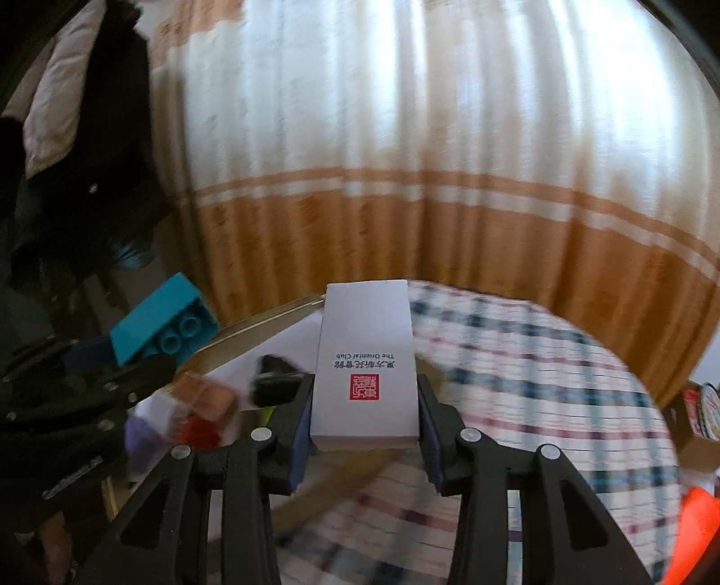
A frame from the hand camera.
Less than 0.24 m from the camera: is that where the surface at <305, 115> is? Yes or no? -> No
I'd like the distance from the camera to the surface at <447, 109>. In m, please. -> Its depth is about 0.423 m.
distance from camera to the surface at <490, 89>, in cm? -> Close to 34.8 cm.
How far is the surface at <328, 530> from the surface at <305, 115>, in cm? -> Around 78.0 cm, point to point.
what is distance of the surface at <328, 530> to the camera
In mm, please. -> Somewhere near 145 mm.
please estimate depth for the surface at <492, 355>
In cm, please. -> Approximately 29.1 cm.
